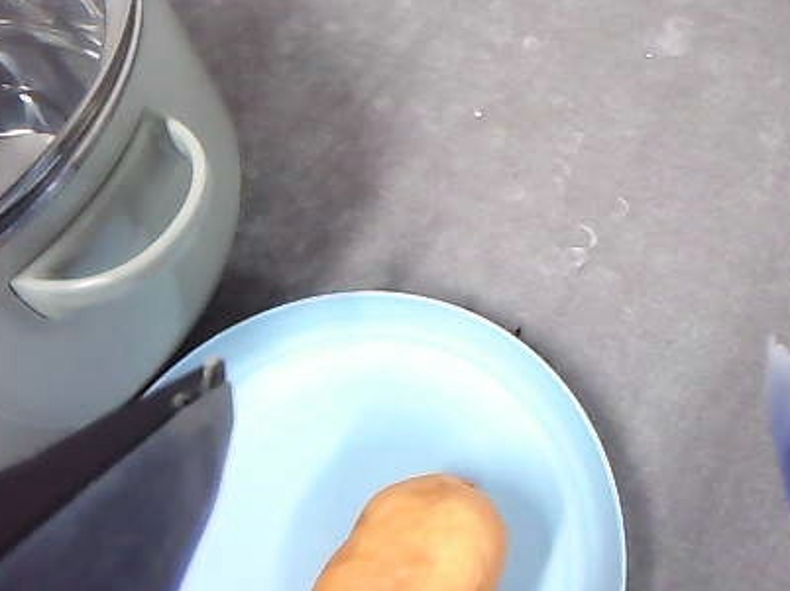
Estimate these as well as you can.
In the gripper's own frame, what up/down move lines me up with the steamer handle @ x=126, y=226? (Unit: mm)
It's 38 mm down.
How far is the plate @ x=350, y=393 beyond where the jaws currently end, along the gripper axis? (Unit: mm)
It's 200 mm.
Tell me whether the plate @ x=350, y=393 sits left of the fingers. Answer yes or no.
yes
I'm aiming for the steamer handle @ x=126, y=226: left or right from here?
Hmm, left.
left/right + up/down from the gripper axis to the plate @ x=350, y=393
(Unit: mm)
The gripper should go 63 mm left and 130 mm down.
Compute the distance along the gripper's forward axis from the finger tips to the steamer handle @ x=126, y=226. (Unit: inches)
6.2 in in the pointing direction.
